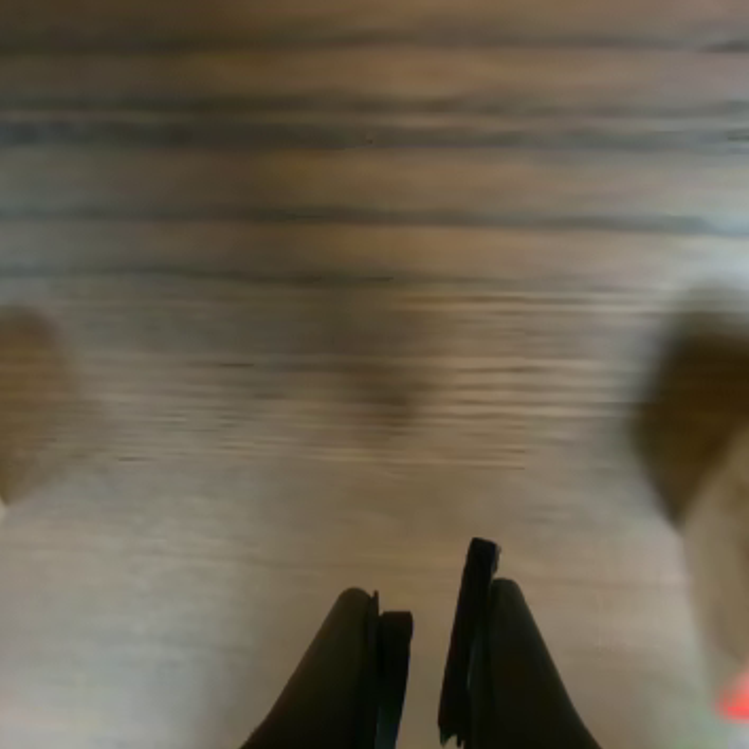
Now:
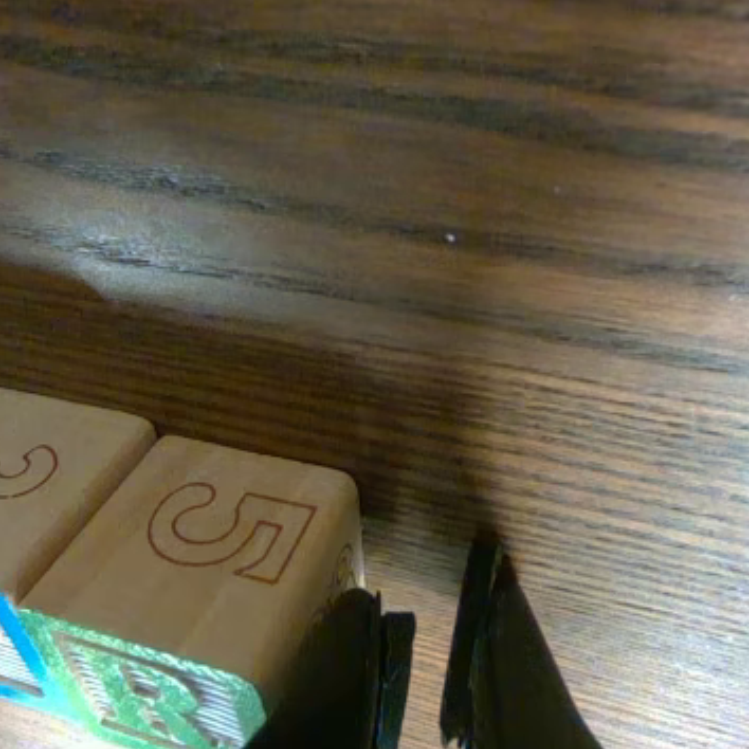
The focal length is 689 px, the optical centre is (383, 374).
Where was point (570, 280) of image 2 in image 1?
out of view
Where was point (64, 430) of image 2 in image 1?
out of view
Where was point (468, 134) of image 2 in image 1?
out of view
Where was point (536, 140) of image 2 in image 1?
out of view
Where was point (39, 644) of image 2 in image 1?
out of view
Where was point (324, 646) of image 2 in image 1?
on the gripper
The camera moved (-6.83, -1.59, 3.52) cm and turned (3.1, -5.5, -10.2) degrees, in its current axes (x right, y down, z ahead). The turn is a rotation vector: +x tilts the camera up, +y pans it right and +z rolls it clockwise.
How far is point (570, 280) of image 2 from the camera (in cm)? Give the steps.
Same point in image 1: out of view, so can't triangulate
Depth ≈ 6.6 cm
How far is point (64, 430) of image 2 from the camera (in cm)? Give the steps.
Same point in image 1: out of view, so can't triangulate
Depth ≈ 9.5 cm
